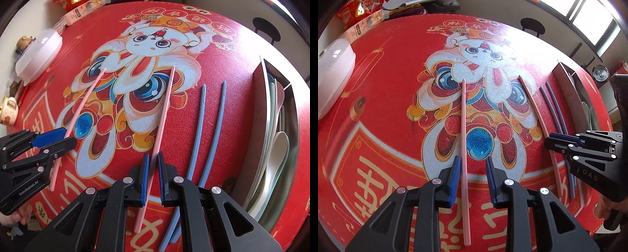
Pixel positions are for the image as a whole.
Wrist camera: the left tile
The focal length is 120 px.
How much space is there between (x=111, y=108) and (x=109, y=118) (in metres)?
0.014

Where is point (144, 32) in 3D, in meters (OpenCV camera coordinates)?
(-0.017, -0.206, 0.195)

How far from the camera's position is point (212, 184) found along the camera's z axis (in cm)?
11.3

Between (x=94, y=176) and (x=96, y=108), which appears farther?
(x=96, y=108)

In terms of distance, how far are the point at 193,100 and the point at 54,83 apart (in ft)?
0.958

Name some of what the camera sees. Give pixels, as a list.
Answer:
- white lidded dish (38, 56)
- small brown teapot (24, 41)
- cream mug (8, 112)
- utensil tray (260, 81)

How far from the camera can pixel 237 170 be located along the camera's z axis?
0.113m

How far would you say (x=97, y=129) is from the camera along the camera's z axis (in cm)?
14.7

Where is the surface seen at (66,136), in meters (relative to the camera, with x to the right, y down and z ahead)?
(-0.130, 0.012, 0.147)

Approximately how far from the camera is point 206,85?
0.479 ft

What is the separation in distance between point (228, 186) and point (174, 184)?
0.287 feet

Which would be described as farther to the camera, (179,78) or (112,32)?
(112,32)

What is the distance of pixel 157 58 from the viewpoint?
0.168 m

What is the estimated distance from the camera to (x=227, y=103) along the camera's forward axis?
0.446 feet

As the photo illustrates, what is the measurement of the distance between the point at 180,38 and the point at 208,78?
0.110 meters

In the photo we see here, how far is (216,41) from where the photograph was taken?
0.171 metres

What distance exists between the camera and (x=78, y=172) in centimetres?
13.4
